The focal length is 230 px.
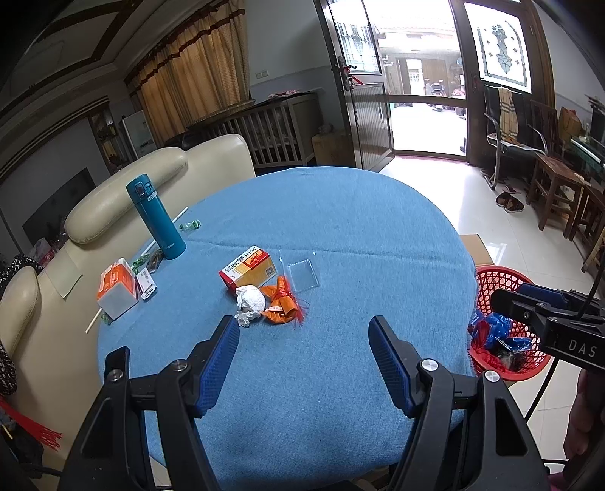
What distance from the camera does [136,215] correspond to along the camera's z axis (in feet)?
2.043

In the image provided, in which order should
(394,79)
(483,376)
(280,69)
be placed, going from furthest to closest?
1. (280,69)
2. (394,79)
3. (483,376)

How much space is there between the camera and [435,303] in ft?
0.921

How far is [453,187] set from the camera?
5.322 ft

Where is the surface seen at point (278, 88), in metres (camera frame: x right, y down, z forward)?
(-0.277, -2.003, 2.175)

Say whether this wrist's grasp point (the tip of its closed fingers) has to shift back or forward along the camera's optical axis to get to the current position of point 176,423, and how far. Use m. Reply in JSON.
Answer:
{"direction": "back", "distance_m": 0.082}

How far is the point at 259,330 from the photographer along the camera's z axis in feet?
1.043

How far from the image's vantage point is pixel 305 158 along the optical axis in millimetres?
2080

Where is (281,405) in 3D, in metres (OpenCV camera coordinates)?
(-0.024, 0.169, 0.229)

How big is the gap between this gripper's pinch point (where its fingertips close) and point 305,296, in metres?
0.218

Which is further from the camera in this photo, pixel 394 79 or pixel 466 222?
pixel 394 79

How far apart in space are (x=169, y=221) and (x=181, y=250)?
80mm

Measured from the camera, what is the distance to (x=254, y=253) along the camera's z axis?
1.241ft

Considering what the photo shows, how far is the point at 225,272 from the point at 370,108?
197.0cm

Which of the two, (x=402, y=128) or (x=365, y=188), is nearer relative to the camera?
(x=365, y=188)

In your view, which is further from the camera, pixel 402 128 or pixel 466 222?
pixel 402 128

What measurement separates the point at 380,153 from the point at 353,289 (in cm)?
208.6

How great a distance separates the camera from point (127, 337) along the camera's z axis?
1.159 ft

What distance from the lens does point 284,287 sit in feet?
1.108

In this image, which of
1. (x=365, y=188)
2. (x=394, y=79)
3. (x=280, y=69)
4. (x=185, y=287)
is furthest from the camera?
(x=280, y=69)

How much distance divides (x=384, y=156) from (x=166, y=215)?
2173 millimetres

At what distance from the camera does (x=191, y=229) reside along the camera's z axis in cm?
61.8

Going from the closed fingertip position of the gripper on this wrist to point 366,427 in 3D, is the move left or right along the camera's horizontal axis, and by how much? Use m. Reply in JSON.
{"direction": "right", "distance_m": 0.068}

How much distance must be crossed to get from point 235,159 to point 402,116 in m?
2.228

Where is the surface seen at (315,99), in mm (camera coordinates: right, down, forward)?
(137, -1684, 2018)

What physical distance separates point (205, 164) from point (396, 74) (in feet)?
7.702

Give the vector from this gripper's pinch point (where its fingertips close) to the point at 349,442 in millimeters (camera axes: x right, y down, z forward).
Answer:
(49, 154, 50)
